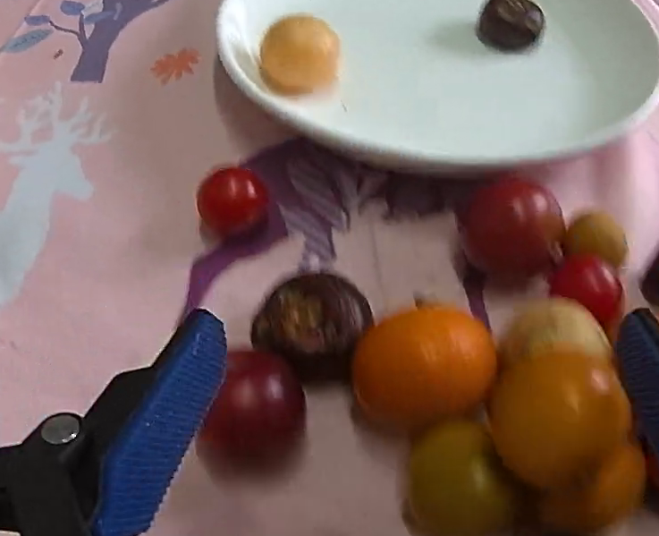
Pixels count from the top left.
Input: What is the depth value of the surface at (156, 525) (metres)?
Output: 0.17 m.
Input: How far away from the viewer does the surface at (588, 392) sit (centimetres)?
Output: 12 cm.
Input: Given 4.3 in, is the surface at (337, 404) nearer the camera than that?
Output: No.
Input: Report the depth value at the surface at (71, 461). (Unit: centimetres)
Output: 7 cm.
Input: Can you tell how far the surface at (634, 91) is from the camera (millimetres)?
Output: 246 mm.
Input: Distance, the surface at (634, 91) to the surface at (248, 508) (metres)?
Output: 0.26 m.
